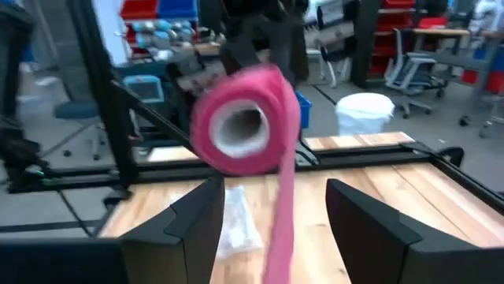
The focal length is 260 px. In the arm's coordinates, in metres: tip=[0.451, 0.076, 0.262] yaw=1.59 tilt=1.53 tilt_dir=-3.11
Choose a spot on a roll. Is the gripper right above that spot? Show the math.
Roll: at (246, 113)
Where the gripper would land: (278, 187)
Error right in the picture ~ -0.011 m
Error up in the picture ~ 0.004 m
Picture right, in the arm's axes = (cos(yaw), sin(yaw)) = (cos(1.59), sin(1.59)) = (-0.019, 1.000)
Picture up, in the arm's axes = (-sin(yaw), cos(yaw)) = (-1.000, -0.019)
Move = error right * picture right + error up * picture up = -0.011 * (-0.019, 1.000) + 0.004 * (-1.000, -0.019) = (-0.004, -0.011) m
Goal = tip + move = (0.451, 0.076) + (-0.004, -0.011) = (0.447, 0.065) m
Length of the move = sqrt((-0.004)**2 + (-0.011)**2) = 0.012 m
Lined up (within 0.02 m)? 0.012 < 0.02, so yes
